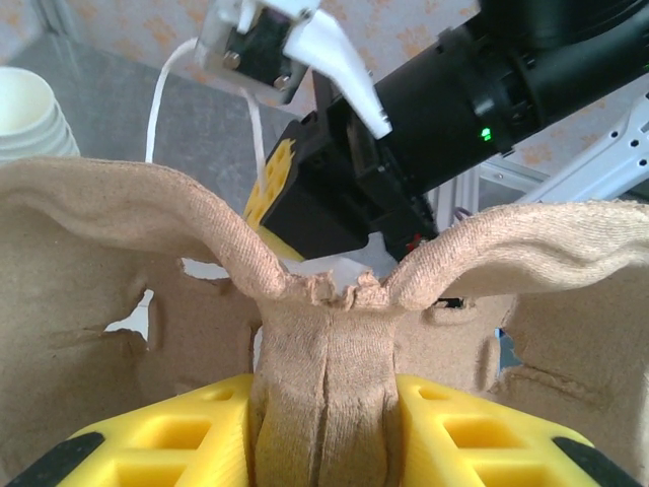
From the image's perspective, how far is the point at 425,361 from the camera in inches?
4.47

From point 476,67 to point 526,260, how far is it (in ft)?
0.34

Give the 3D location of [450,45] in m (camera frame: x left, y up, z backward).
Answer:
(-0.053, 0.081, -0.160)

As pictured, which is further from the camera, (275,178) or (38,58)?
(38,58)

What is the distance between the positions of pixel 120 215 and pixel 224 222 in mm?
28

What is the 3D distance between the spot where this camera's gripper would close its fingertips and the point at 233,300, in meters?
0.03

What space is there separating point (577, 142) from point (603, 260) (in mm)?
749

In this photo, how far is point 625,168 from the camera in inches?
13.72

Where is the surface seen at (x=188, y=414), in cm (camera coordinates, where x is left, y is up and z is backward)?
(2.3, -3.0, -7.1)

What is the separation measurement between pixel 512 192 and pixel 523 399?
67.3cm

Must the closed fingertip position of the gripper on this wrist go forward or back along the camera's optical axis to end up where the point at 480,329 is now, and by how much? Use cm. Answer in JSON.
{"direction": "forward", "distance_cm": 2.2}

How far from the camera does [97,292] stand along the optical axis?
0.11 m

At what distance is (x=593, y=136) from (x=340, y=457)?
2.619 ft

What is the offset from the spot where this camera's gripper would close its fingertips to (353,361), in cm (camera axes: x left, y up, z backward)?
(-0.5, 1.3, 2.0)

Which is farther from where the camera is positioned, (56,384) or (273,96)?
(273,96)

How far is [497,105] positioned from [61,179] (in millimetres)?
149

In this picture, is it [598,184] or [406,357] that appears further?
[598,184]

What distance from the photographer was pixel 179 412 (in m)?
0.07

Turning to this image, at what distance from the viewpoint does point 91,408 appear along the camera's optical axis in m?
0.11

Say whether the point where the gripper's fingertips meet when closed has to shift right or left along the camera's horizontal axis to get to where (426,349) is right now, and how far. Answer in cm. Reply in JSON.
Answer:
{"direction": "right", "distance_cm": 2.9}

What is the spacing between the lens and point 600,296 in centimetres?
10.7

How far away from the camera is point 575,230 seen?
7.7 centimetres

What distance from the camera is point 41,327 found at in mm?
104

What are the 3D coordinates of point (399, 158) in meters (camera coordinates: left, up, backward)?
(-0.035, 0.037, -0.174)

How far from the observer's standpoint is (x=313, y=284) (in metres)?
0.07

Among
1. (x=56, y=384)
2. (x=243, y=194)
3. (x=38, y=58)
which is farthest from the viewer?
(x=38, y=58)

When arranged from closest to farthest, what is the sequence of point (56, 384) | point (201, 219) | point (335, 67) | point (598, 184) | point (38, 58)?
point (201, 219), point (56, 384), point (335, 67), point (598, 184), point (38, 58)
